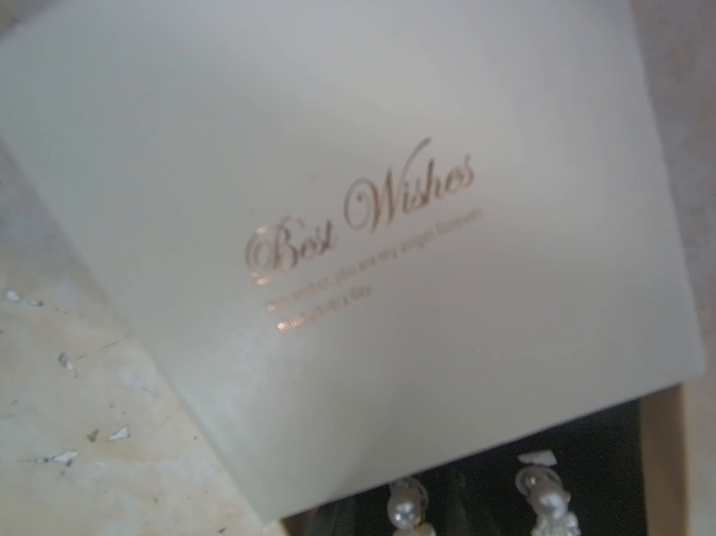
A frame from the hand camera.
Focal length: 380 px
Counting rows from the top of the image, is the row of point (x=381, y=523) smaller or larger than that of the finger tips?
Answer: Larger.
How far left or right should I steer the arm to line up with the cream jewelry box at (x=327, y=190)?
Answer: Left: 0.5 inches.
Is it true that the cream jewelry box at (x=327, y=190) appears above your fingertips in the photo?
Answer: Yes.
